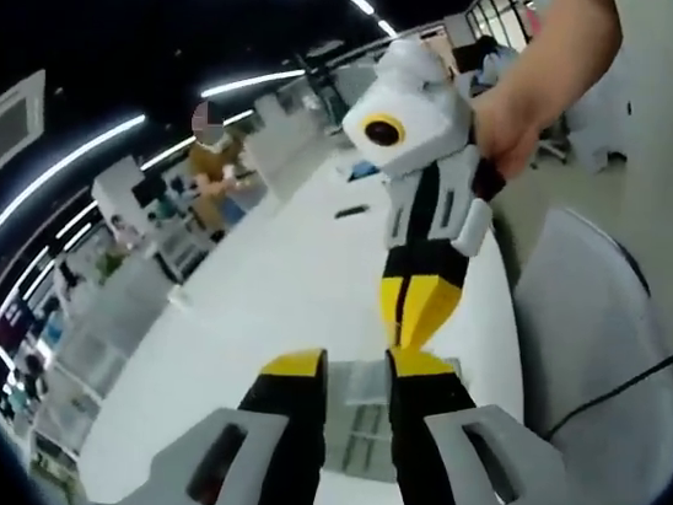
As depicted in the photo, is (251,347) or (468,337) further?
(251,347)

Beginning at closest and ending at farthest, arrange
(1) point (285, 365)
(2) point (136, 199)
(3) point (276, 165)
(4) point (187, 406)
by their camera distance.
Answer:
(1) point (285, 365) → (4) point (187, 406) → (3) point (276, 165) → (2) point (136, 199)

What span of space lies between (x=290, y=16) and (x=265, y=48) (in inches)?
30.96

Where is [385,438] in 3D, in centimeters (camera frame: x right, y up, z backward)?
(5.8, -24.1, -27.0)

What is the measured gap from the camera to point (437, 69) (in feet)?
0.409

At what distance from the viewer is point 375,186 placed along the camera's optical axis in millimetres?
911

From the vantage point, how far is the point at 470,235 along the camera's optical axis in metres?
0.131

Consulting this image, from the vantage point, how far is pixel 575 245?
0.196 metres

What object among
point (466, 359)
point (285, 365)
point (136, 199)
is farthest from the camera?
point (136, 199)

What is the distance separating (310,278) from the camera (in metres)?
0.638

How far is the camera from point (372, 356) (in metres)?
0.385

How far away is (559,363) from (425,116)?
0.999ft

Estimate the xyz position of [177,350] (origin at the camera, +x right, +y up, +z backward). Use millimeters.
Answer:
(-478, -299, -636)

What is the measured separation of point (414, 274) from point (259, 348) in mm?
462

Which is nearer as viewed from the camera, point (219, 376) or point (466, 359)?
point (466, 359)

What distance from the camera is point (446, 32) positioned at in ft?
10.964

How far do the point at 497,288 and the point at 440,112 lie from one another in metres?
0.343

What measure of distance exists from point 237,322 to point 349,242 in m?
0.362

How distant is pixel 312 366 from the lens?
0.092 meters

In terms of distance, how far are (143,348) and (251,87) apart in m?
5.119

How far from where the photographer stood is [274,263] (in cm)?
78.5

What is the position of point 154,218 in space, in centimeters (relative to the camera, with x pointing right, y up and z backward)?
(-271.4, 46.0, -315.6)

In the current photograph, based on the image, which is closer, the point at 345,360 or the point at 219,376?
the point at 345,360
